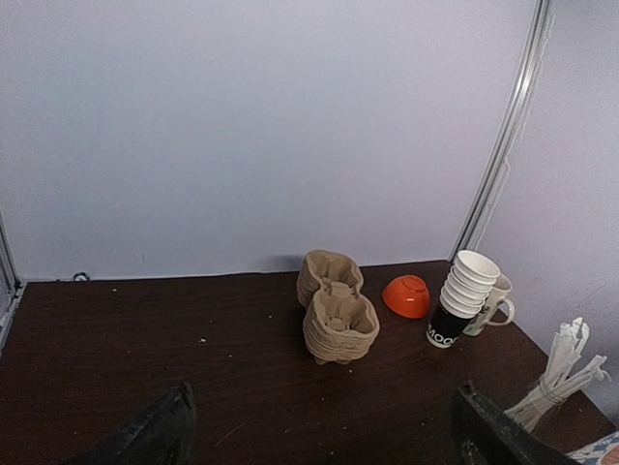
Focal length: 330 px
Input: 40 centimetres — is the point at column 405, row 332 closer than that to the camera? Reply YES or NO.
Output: NO
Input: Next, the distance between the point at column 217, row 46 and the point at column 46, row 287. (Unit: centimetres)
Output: 55.2 centimetres
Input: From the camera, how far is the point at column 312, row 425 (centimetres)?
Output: 41.4 centimetres
